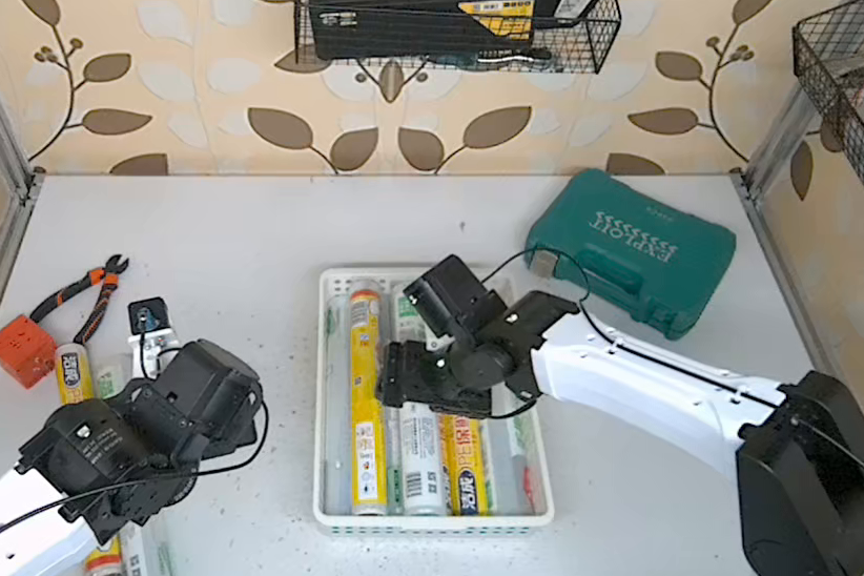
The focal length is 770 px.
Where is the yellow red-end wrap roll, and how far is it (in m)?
(104, 567), 0.825 m
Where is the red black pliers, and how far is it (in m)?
(107, 276), 1.091 m
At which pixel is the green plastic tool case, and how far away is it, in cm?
(600, 229), 109.6 cm
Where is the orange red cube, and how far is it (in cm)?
(21, 348), 96.9 cm
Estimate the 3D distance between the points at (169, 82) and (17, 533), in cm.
78.6
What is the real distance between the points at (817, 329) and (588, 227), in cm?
36.0
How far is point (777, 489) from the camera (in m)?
0.460
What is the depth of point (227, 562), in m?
0.863
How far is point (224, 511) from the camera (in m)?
0.896
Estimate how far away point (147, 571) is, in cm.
80.8
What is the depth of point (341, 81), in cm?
112.9
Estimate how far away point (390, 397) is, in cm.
80.7
